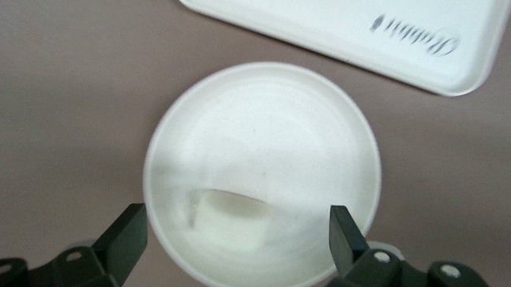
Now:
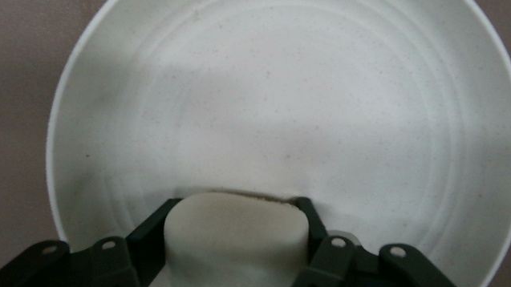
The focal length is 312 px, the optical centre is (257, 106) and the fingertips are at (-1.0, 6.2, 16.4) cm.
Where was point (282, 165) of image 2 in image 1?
[261, 178]
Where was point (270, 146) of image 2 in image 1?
[255, 168]
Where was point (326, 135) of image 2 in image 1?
[284, 163]
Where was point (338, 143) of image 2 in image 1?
[290, 166]
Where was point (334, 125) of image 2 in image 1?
[288, 157]
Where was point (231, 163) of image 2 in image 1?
[234, 177]
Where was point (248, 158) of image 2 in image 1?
[243, 174]
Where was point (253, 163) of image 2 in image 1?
[245, 177]
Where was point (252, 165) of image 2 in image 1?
[245, 178]
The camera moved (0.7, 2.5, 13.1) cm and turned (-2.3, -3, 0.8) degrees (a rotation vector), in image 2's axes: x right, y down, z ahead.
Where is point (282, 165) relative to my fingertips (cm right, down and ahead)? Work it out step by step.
In image 1: (261, 178)
Lens distortion: small
With the camera's turn undone = (261, 178) rotated by (2.3, 3, -0.8) degrees = (278, 165)
Shift in x = 278 − 282 = -4 px, too small to triangulate
Estimated depth ≈ 14.6 cm
Right of the camera = (x − centre x) × depth / focal length = (282 − 257) × 14.6 / 312 = 1.2 cm
Down from the camera = (y − centre y) × depth / focal length = (165 − 106) × 14.6 / 312 = 2.8 cm
From the fingertips = (right, down, depth) − fingertips = (1.2, 2.8, 14.6) − (-1.0, 6.2, 16.4) = (2.2, -3.4, -1.8) cm
If I closed now, would that point be between the fingertips? no
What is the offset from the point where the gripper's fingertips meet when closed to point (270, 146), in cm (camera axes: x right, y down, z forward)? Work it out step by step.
In image 1: (255, 168)
Lens distortion: small
With the camera's turn undone = (255, 168) rotated by (2.3, 3, -0.8) degrees = (272, 155)
Shift in y = 155 − 146 = 9 px, too small to triangulate
Estimated depth ≈ 14.5 cm
Right of the camera = (x − centre x) × depth / focal length = (270 − 257) × 14.5 / 312 = 0.6 cm
Down from the camera = (y − centre y) × depth / focal length = (146 − 106) × 14.5 / 312 = 1.9 cm
From the fingertips = (right, down, depth) − fingertips = (0.6, 1.9, 14.5) − (-1.0, 6.2, 16.4) = (1.6, -4.3, -1.9) cm
If I closed now, would that point be between the fingertips? no
